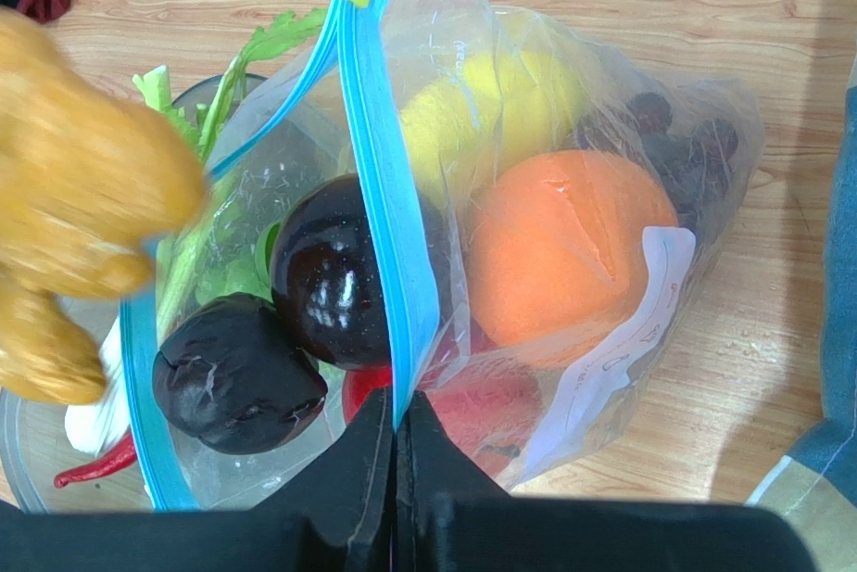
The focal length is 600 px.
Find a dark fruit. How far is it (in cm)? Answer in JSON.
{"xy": [239, 387], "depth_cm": 18.3}
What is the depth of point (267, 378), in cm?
18.8
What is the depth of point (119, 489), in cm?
50.6
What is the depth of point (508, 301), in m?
0.18
